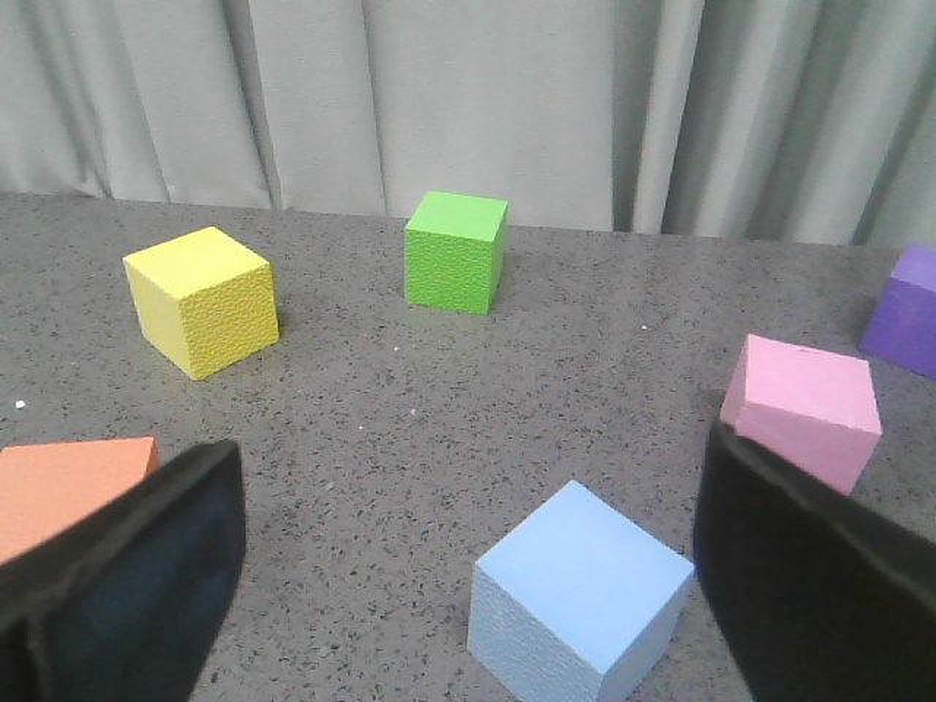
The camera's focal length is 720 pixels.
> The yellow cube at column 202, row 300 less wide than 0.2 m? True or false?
true
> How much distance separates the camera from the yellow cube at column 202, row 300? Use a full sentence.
From where the picture was taken, the yellow cube at column 202, row 300 is about 16.1 in away.
